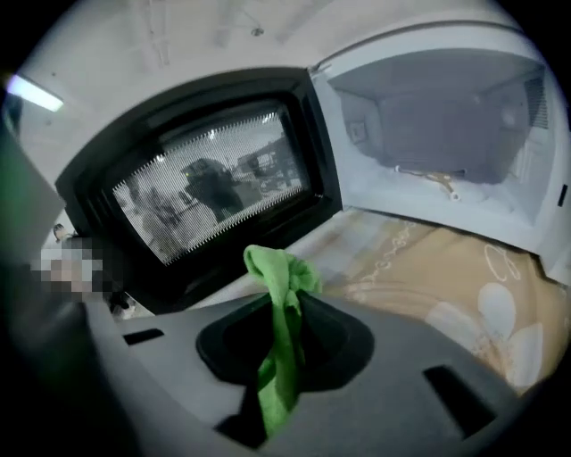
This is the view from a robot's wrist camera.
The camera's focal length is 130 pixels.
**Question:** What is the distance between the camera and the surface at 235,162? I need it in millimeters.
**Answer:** 147

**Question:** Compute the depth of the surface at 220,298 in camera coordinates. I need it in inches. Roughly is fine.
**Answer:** 6

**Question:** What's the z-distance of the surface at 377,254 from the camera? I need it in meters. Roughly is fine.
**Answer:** 0.14

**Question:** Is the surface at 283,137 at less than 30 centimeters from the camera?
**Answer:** Yes

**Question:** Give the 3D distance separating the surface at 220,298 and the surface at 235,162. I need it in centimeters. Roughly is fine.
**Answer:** 17

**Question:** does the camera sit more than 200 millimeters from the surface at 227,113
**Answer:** No

